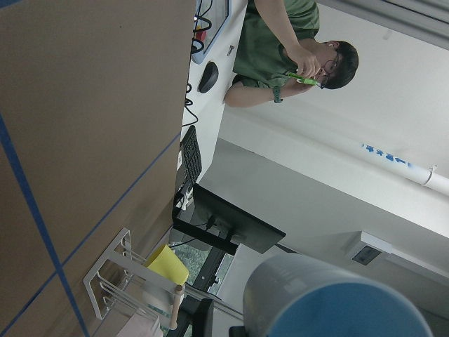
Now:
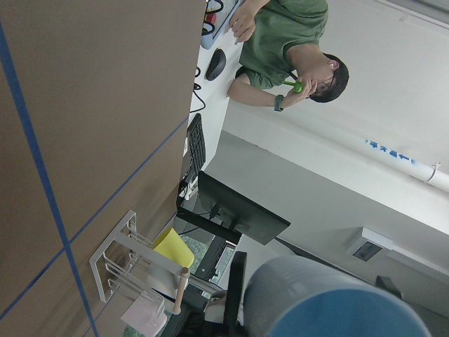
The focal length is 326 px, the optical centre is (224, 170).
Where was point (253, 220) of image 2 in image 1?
[249, 230]
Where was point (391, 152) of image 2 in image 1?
[387, 156]
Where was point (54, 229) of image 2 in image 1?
[45, 254]
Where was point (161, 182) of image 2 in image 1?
[154, 197]
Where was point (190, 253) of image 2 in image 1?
[184, 269]
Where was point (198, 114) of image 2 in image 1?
[193, 126]
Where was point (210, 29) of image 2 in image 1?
[199, 46]
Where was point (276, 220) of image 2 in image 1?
[272, 232]
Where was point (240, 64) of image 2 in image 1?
[234, 73]
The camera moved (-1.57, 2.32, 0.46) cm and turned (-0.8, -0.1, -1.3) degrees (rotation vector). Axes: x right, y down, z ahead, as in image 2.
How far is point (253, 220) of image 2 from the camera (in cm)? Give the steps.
In image 1: (249, 230)
Lens distortion: small
With the camera's turn undone = (249, 230) rotated by (0.8, 0.1, 1.3) degrees = (248, 226)
Disparity in y = 226 - 220 = 6 px, too small to triangulate
Depth by eye: about 108.6 cm
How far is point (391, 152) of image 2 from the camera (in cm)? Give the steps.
In image 1: (387, 156)
Lens distortion: small
With the camera's turn undone = (387, 156) rotated by (0.8, 0.1, 1.3) degrees = (388, 155)
Disparity in x = 388 - 391 = -3 px, too small to triangulate
Depth by eye: about 241.6 cm
